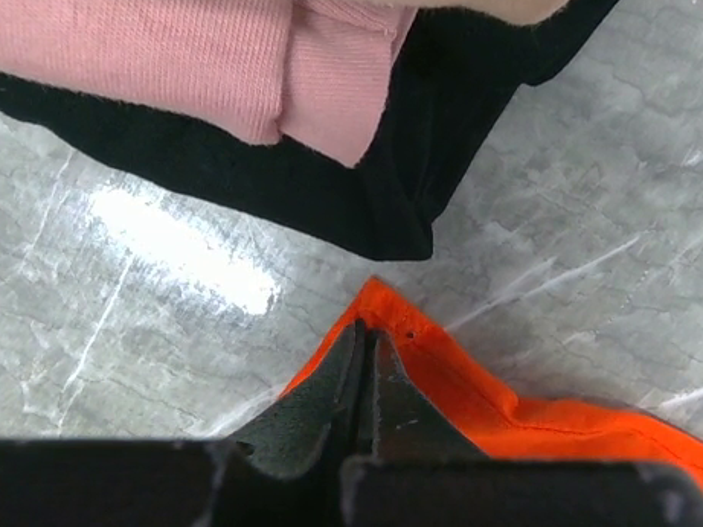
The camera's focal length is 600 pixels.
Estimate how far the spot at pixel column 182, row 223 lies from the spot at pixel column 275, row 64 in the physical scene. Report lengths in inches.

I get 2.9 in.

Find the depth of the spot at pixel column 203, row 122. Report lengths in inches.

4.5 in from the camera.

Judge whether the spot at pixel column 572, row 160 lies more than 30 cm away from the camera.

no

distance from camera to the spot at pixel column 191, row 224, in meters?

About 0.148 m.

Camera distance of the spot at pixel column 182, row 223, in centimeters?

It's roughly 14.8 cm from the lens.

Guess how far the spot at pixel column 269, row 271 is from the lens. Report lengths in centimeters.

Around 15.1 cm.

